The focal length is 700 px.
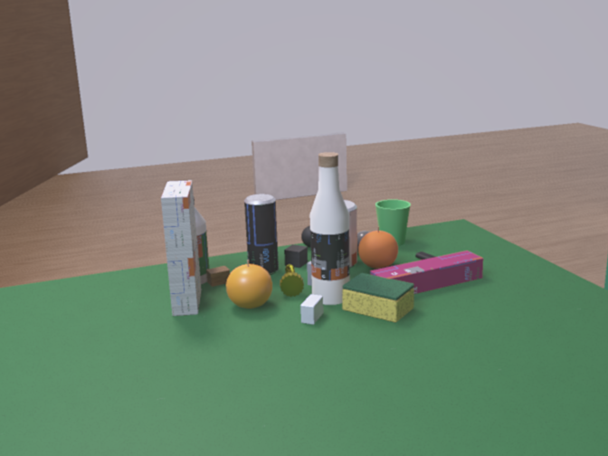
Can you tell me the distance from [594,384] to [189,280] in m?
0.577

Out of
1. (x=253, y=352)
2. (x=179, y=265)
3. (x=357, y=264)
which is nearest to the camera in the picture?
(x=253, y=352)

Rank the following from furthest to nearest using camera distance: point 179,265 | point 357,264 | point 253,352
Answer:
1. point 357,264
2. point 179,265
3. point 253,352

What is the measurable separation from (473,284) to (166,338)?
50.0cm

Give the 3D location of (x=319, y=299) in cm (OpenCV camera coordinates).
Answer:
(2.3, 10.7, 104.4)

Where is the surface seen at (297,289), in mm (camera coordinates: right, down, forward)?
(-11, 99, 1123)

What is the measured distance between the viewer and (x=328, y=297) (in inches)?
42.91

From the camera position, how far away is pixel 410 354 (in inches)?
36.72

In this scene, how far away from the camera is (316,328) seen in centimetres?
101.5

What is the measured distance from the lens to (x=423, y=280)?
3.673 ft

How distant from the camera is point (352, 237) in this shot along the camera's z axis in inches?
48.01

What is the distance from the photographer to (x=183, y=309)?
3.515ft

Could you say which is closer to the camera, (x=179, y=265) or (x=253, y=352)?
(x=253, y=352)

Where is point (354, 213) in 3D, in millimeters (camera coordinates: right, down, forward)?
(86, -26, 1211)

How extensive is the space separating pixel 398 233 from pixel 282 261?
0.227 m

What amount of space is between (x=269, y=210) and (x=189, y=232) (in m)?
0.185

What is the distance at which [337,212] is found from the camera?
3.457 feet

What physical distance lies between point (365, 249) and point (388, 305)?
0.201 m

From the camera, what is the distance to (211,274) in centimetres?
117.2

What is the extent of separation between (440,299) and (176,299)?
0.406m

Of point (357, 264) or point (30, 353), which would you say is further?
point (357, 264)

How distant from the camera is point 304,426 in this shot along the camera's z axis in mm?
784

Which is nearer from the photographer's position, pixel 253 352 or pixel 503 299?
pixel 253 352
